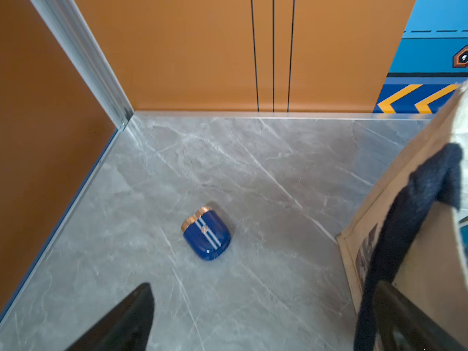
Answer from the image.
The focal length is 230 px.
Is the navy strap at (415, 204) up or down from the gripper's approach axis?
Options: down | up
up
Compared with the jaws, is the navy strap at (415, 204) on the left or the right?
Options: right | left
right
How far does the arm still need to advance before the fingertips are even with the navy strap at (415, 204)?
0.9 in
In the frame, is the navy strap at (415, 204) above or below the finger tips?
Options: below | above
above
